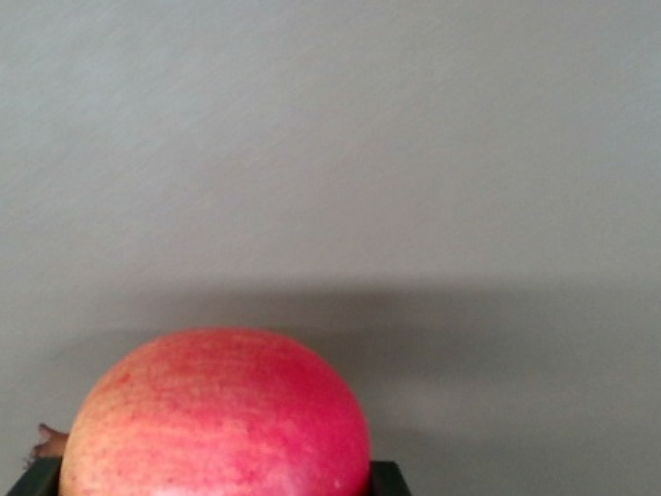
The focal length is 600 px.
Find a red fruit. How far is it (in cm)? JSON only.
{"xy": [213, 479], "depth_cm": 12.3}
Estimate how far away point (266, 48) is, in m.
0.183
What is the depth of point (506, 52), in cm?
18.5
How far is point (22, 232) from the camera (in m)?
0.189
